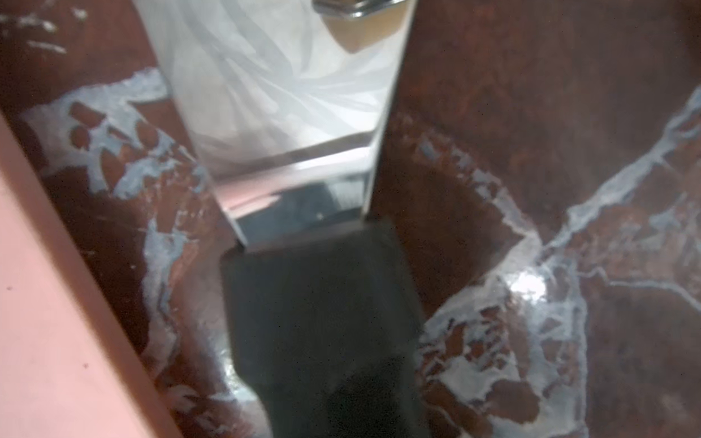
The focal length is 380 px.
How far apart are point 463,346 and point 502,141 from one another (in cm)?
4.6

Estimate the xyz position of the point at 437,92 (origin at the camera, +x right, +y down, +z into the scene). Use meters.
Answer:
(0.018, -0.024, 0.078)

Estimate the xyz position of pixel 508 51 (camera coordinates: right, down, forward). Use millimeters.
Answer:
(32, -31, 74)

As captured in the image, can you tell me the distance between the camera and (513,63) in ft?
0.244

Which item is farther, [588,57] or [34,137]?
[34,137]

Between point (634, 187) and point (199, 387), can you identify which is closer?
point (634, 187)

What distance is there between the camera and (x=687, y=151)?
0.073 metres

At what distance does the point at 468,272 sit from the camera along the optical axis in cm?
8.6

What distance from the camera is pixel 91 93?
3.51 inches

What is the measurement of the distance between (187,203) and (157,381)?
0.047 m

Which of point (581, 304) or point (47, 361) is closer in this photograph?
point (581, 304)

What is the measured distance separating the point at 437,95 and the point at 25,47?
87mm

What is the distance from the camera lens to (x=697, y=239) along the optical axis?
0.076 m

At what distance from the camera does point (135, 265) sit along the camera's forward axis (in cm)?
9.7

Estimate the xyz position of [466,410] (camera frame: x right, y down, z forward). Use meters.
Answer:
(0.030, 0.046, 0.095)

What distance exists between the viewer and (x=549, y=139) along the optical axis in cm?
7.7

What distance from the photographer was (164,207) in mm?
93

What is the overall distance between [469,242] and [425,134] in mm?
24

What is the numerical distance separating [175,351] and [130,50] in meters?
0.066

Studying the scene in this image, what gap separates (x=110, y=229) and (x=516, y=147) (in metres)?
0.094

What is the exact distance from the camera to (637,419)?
0.088 meters
